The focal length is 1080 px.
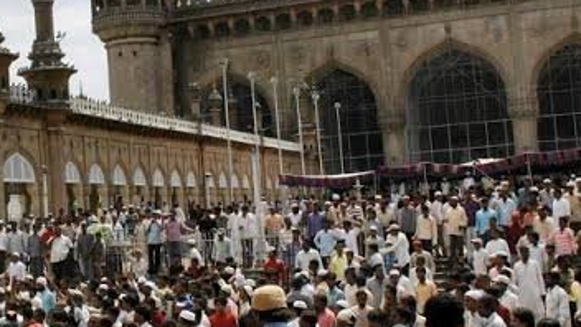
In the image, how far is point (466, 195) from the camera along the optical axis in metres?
21.6

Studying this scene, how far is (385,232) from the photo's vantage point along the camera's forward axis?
20.3 meters

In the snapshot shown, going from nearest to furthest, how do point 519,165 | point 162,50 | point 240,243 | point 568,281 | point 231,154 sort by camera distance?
point 568,281 → point 240,243 → point 519,165 → point 231,154 → point 162,50

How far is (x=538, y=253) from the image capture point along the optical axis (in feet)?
49.1

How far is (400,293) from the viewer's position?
1143 cm

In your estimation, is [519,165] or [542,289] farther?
[519,165]

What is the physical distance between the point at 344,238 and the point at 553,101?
30585 mm

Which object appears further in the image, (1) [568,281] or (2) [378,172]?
(2) [378,172]

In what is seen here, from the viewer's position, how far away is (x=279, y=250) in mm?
20212

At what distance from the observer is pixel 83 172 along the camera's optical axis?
2743cm

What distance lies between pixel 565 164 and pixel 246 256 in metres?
16.5

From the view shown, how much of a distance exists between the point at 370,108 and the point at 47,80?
24235mm

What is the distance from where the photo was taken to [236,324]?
1034cm

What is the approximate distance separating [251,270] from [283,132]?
27595 millimetres

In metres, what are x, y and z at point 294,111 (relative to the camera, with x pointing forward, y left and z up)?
(48.02, -0.17, 2.30)

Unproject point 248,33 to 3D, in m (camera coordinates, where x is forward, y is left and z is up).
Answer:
(48.17, 1.87, 5.78)

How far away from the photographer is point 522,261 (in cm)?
1323

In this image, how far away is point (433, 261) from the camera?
61.2 ft

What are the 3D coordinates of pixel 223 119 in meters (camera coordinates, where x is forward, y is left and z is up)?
(46.41, 2.86, 1.87)

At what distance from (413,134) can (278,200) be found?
8.60 m

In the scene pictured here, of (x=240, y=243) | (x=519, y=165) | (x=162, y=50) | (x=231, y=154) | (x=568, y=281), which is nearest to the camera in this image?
(x=568, y=281)

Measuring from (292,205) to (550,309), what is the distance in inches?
559

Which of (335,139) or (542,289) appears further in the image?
(335,139)
